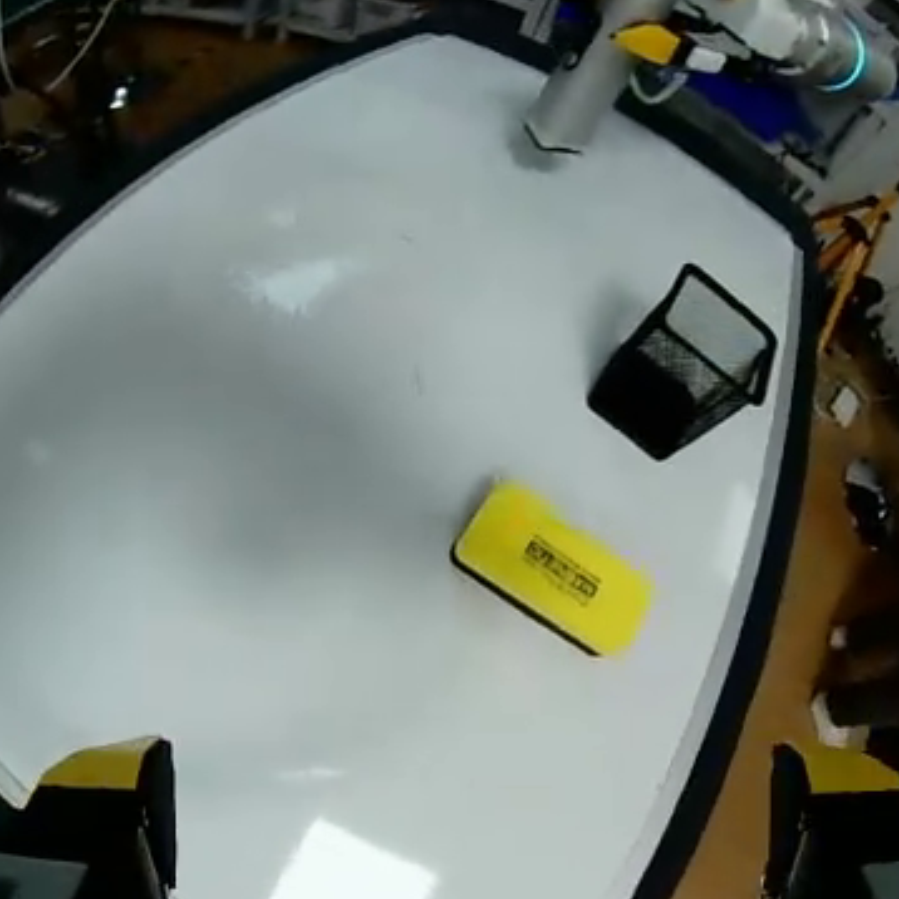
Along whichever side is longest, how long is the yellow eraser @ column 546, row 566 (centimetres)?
About 10.9cm.
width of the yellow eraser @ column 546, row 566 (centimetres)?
About 5.4cm.
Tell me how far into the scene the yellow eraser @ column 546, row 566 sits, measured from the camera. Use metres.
About 0.277m.
